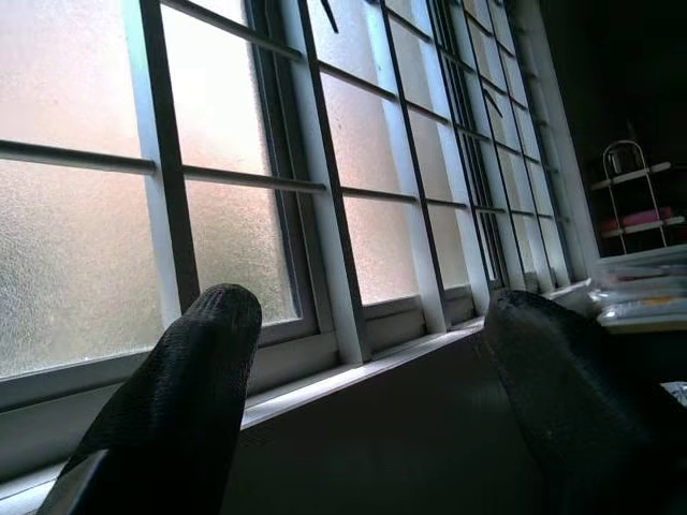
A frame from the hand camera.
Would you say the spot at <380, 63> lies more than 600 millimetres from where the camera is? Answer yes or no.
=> Yes
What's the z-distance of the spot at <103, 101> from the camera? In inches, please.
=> Looks like 14.9 inches.
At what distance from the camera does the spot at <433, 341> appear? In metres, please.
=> About 0.560 metres from the camera.
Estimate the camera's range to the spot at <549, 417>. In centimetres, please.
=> Looks like 7.6 centimetres.
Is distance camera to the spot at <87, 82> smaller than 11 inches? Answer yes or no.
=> No
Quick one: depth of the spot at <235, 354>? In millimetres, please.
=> The camera is 85 millimetres from the spot at <235, 354>.
